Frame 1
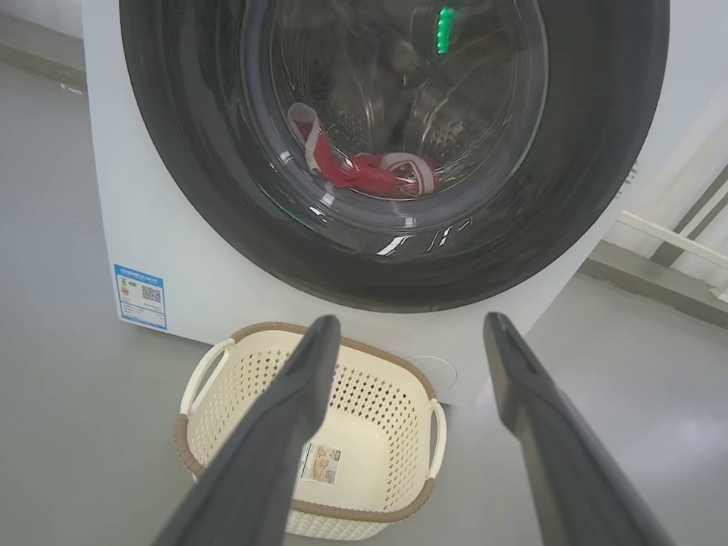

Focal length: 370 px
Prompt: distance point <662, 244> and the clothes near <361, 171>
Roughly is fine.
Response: Straight-line distance, point <662, 244> to the clothes near <361, 171>: 1.68m.

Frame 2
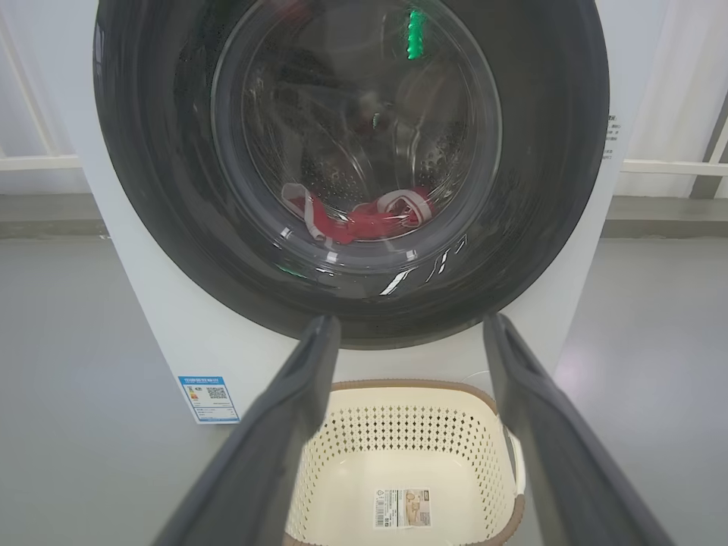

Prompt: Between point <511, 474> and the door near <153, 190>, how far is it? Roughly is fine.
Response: Point <511, 474> lies at a distance from the door near <153, 190> of about 0.51m.

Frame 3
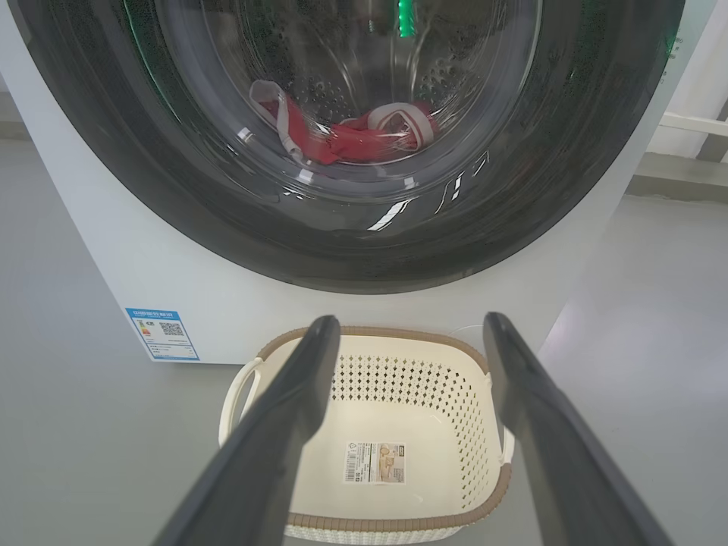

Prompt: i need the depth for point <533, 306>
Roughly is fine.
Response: In camera coordinates, point <533, 306> has a depth of 0.49m.

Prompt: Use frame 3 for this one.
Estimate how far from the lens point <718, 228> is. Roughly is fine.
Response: From the lens, point <718, 228> is about 1.06m away.

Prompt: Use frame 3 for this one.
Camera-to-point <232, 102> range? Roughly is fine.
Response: The distance between the lens and point <232, 102> is 0.40m.

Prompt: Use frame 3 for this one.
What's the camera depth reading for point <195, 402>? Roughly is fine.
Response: The distance from the camera to point <195, 402> comes out to 0.57m.

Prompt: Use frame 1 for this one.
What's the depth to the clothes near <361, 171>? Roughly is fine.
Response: The clothes near <361, 171> sit 0.53m from the camera.

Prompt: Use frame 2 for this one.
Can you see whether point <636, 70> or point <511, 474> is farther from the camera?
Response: Ranking point <636, 70> and point <511, 474> by depth, the farther comes out as point <511, 474>.

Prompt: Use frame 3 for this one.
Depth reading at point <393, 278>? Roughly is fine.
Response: Along the camera's viewing axis, point <393, 278> is 0.41m out.

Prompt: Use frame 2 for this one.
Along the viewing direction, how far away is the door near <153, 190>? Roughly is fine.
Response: The camera sees the door near <153, 190> at a depth of 0.41m.

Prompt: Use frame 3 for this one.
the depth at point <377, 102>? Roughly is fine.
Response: The picture puts point <377, 102> at a depth of 0.45m.

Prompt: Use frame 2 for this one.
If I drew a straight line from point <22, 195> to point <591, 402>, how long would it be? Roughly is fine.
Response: The straight-line distance between point <22, 195> and point <591, 402> is 1.88m.

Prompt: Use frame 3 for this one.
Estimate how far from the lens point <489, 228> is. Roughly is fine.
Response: Point <489, 228> appears at a camera distance of 0.36m.

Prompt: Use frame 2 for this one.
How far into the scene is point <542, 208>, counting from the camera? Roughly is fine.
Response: Measured from the camera, point <542, 208> is 0.38m away.

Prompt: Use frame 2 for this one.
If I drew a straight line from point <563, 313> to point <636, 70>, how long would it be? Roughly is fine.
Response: Measured point to point, point <563, 313> and point <636, 70> are 0.31m apart.

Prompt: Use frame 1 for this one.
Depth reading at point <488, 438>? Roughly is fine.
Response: The picture puts point <488, 438> at a depth of 0.66m.

